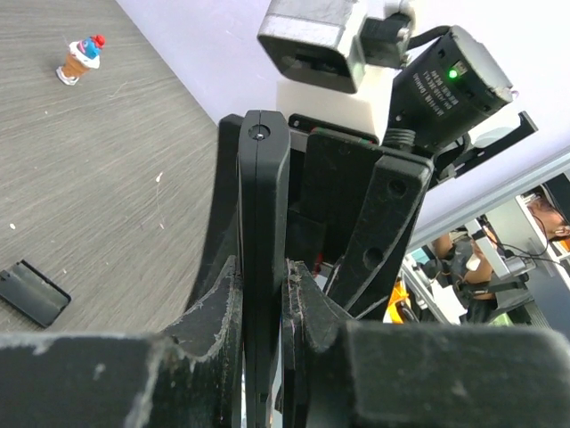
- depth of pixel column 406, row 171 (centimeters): 16.5
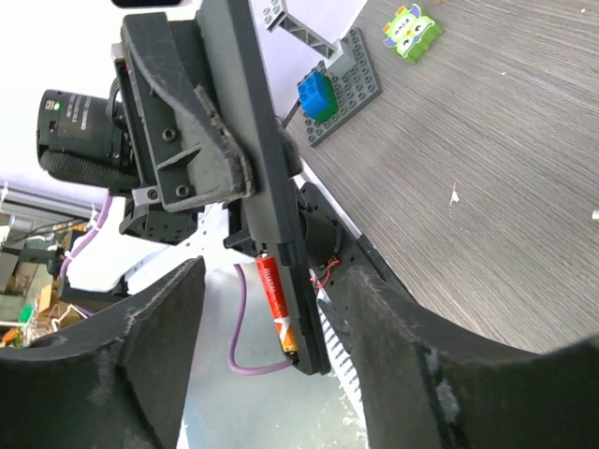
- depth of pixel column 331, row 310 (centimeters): 48.2
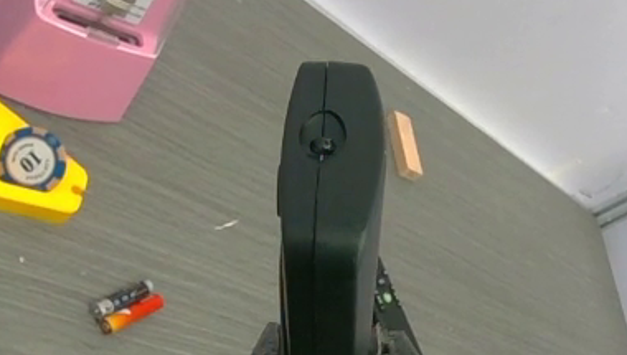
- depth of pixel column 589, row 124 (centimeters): 97.5
